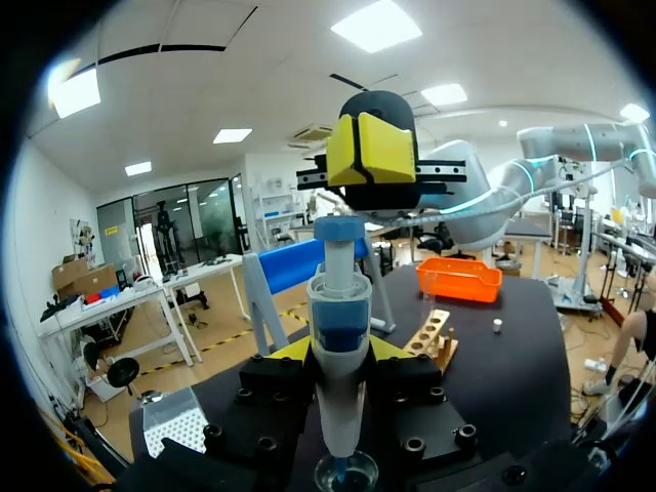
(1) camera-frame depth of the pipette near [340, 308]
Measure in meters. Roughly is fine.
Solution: 0.10
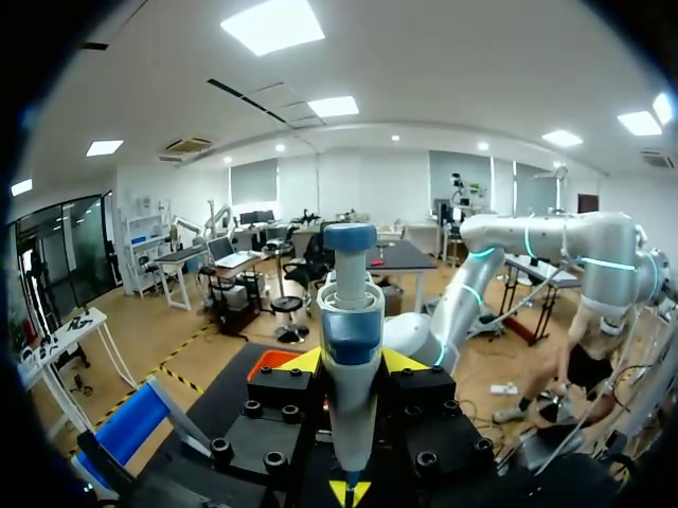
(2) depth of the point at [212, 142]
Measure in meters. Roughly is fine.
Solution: 3.08
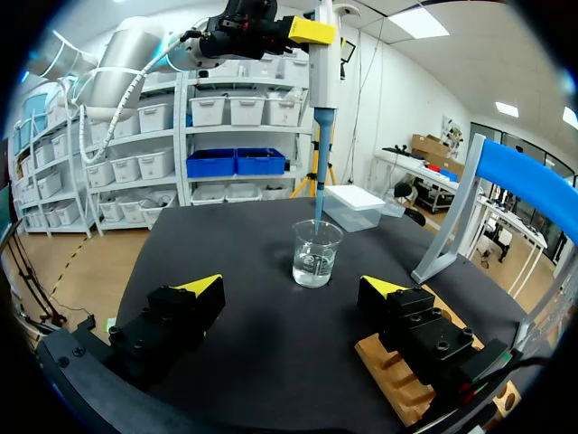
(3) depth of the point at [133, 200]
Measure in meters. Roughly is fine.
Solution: 1.46
